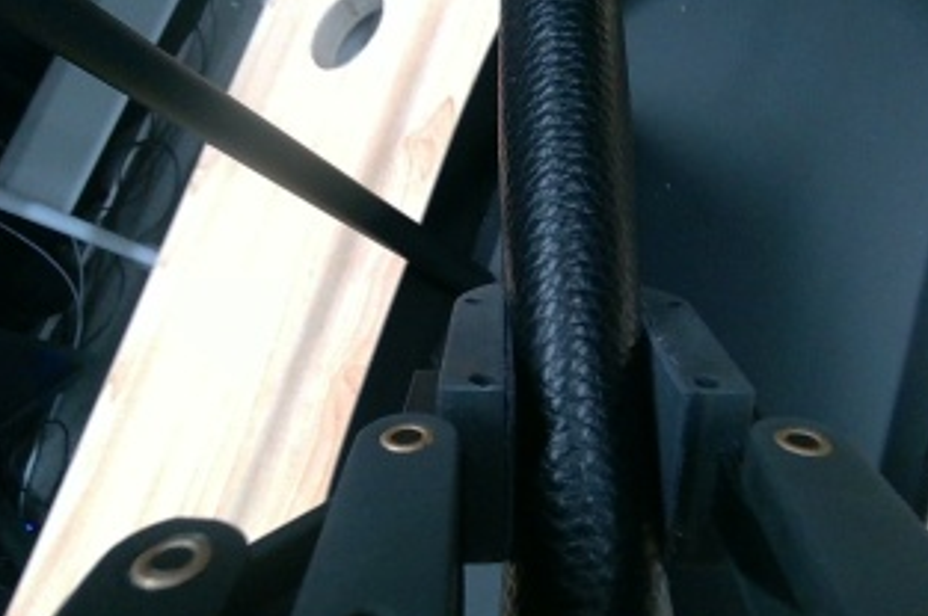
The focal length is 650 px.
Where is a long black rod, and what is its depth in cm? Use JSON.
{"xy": [57, 16], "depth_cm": 11.9}
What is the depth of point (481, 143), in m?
0.229
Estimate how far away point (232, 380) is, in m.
0.292
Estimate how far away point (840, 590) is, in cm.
5.2
